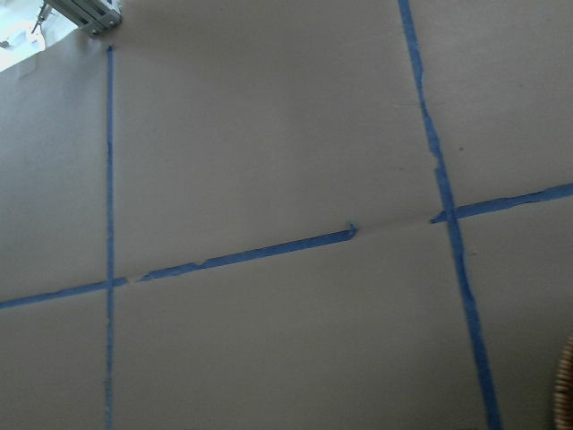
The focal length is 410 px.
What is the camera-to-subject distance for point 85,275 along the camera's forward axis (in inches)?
20.64

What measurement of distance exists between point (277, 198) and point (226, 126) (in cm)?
11.5

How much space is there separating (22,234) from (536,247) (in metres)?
0.633

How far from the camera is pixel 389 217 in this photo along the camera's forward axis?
1.274ft

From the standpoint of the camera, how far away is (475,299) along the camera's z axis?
13.60 inches

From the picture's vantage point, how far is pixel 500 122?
36.7 cm

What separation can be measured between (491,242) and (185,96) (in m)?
0.387

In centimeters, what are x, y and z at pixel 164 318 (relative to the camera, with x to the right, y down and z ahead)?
(-13.8, 11.7, 46.3)

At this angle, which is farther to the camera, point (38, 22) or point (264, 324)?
point (38, 22)

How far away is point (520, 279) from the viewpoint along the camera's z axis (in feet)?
1.101

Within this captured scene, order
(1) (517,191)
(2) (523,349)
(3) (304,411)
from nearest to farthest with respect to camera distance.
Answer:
(2) (523,349) < (1) (517,191) < (3) (304,411)

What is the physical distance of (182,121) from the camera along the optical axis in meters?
0.515

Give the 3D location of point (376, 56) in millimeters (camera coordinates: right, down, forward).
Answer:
(92, -162, 429)

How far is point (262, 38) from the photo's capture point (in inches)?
19.40

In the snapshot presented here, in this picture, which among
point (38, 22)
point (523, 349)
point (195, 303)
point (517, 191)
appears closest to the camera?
point (523, 349)

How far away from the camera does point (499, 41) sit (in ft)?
1.254

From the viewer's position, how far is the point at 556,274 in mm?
326

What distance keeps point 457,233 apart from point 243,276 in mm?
214

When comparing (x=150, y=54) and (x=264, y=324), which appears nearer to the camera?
(x=264, y=324)

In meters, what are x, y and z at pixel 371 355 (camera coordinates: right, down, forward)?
(0.074, 0.126, 0.369)

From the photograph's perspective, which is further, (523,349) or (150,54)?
(150,54)

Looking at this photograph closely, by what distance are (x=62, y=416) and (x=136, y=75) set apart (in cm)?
44.0

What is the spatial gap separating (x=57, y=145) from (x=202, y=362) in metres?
0.391
